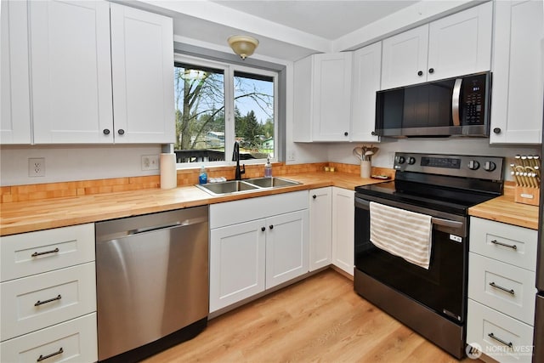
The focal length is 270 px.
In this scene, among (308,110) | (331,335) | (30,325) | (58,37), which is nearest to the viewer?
(30,325)

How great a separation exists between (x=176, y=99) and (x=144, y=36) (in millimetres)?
634

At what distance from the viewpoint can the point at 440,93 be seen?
1873 mm

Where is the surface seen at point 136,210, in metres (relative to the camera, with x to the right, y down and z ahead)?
(-0.75, 0.16, 1.47)

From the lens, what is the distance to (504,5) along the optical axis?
155 centimetres

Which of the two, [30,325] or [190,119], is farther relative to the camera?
[190,119]

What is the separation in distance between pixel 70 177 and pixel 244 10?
68.3 inches

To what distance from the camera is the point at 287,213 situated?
2.17 m

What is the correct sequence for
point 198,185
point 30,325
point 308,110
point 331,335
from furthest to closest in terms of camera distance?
point 308,110
point 198,185
point 331,335
point 30,325

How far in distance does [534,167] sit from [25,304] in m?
2.75

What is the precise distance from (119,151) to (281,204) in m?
1.29

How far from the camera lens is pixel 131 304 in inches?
58.7

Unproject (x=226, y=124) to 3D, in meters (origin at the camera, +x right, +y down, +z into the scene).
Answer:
(-0.45, -0.56, 2.60)

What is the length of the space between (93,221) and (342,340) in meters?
1.65

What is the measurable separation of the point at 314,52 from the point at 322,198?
4.64 feet

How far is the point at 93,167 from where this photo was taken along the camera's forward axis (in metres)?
1.88

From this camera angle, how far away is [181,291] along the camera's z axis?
1668mm

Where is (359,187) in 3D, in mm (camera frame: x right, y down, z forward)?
(716, 48, 2158)

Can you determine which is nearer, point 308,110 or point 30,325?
point 30,325

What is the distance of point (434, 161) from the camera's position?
7.09ft

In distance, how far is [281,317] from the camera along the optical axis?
197cm

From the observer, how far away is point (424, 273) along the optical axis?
168 cm
